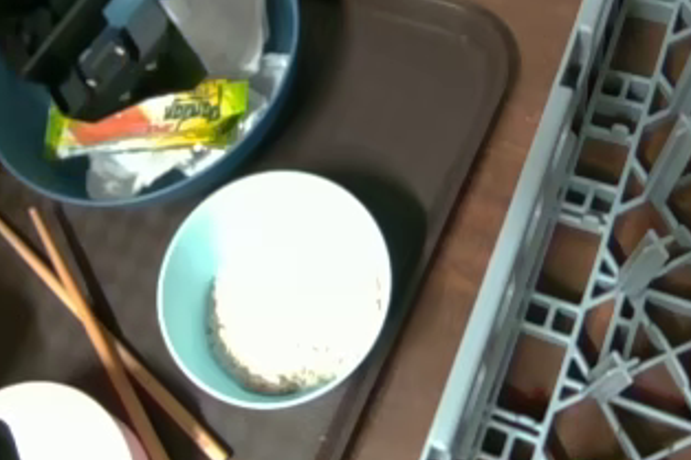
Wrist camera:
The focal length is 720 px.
<question>Relative to the photo, should the white bowl @ 282,218 be pushed down or up so it arrives at the rice? Return JSON.</question>
<answer>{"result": "down"}</answer>
<question>Fingers open to 62 mm. Is the rice narrow enough for them? Return JSON.</question>
<answer>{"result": false}</answer>
